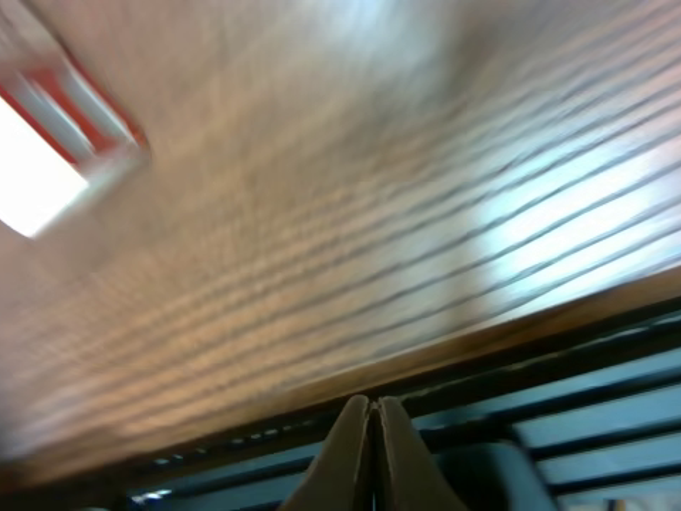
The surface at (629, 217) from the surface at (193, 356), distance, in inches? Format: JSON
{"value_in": 6.2}
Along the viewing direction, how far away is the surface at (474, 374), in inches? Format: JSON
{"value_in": 5.9}
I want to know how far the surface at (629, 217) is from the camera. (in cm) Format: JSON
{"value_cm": 12.1}
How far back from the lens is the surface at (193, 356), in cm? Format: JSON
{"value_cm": 18.3}
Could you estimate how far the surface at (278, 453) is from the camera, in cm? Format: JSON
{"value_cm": 18.1}
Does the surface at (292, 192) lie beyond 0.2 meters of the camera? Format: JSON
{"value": false}
